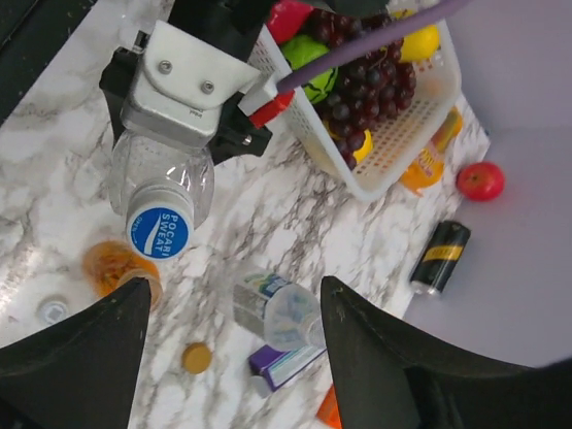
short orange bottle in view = Yes.
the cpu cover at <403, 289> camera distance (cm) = No cpu cover in view.
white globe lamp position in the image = Not in frame.
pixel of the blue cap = <161, 232>
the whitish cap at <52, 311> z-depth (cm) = 42.5
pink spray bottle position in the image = Pink spray bottle not found.
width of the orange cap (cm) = 4.0
